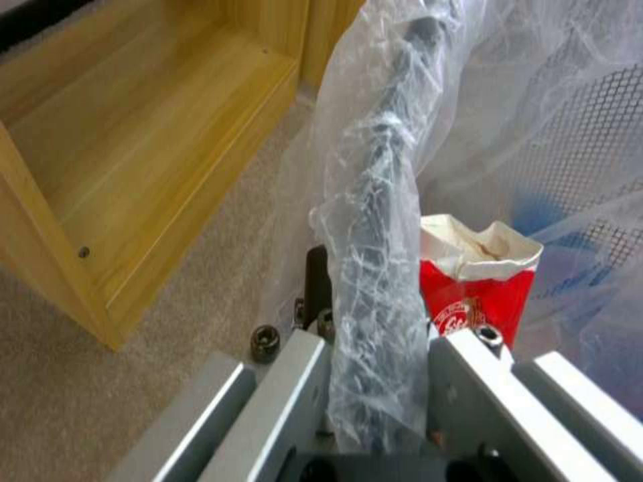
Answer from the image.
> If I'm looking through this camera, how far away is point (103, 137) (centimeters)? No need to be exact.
Approximately 54 cm.
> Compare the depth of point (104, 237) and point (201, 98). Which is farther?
The farther one is point (201, 98).
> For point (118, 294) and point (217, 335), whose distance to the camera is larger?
Point (217, 335), by depth.
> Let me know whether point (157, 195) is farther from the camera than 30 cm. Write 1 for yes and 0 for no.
1
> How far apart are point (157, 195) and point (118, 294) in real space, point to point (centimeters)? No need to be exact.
The distance is about 13 cm.
